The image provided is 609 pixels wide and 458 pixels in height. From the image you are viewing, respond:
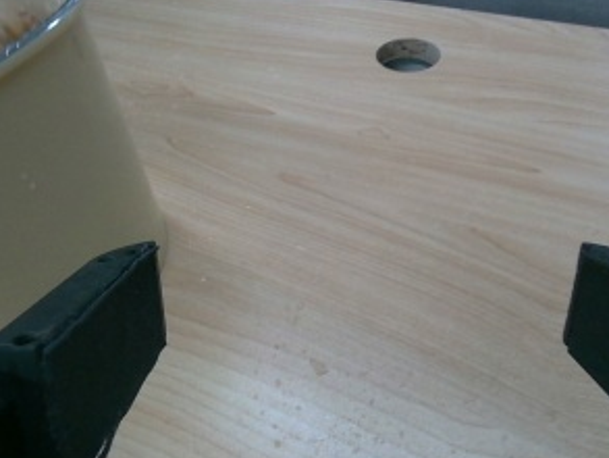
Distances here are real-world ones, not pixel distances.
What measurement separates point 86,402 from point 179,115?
290 mm

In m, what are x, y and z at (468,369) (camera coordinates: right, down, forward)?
(0.070, 0.060, 0.190)

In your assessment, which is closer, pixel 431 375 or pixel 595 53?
pixel 431 375

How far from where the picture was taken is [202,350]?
0.211 meters

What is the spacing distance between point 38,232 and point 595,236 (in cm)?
25.2

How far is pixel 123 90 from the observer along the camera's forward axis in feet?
1.183

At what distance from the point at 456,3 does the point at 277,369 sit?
5.722ft

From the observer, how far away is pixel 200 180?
11.19 inches

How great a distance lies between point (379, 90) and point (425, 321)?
0.184 m

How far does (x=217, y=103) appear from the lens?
334 millimetres

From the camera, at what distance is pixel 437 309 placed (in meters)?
0.209

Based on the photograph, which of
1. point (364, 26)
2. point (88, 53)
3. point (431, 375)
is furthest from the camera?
point (364, 26)

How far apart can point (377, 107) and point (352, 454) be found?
22.2cm

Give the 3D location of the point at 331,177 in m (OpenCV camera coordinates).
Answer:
(0.016, -0.031, 0.272)

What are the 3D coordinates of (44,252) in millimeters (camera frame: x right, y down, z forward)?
(-97, 9, 171)

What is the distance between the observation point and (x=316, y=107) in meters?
0.319

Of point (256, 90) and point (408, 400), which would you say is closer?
point (408, 400)

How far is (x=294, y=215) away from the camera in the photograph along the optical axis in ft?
0.841

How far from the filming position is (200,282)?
0.235 metres

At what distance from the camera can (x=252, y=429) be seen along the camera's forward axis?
7.31 inches

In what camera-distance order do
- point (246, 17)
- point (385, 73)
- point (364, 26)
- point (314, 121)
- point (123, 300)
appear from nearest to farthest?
point (123, 300), point (314, 121), point (385, 73), point (364, 26), point (246, 17)

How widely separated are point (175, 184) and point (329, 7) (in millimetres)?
241

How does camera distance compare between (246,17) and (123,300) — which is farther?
(246,17)
